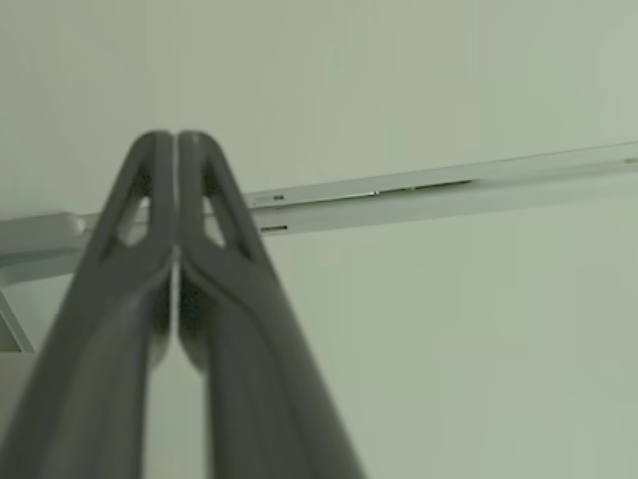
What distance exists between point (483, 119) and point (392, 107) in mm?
105

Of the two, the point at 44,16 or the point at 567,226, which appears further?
the point at 567,226

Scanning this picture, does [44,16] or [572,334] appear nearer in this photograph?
[44,16]

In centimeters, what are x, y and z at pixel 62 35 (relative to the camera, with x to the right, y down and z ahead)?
(-26.0, -20.6, 68.1)

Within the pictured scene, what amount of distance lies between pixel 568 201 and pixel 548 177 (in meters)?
0.04

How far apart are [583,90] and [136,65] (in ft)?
1.57

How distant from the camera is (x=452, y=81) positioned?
80.3cm

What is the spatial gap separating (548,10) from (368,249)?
0.36m

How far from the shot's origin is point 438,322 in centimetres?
108.5

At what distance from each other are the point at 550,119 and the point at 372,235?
0.25m

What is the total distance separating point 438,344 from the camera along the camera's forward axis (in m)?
1.12

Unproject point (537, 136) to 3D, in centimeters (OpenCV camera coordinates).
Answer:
(24.3, -11.9, 87.4)

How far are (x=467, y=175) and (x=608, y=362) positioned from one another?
17.24 inches

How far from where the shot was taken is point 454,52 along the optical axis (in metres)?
0.78

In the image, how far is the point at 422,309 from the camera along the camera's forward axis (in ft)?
3.48

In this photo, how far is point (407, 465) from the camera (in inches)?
54.15

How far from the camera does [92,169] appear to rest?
2.700 ft

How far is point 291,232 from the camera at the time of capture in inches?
36.54

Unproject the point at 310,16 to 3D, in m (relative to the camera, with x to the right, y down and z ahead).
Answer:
(-0.005, -0.225, 0.717)

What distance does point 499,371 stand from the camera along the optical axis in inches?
46.41
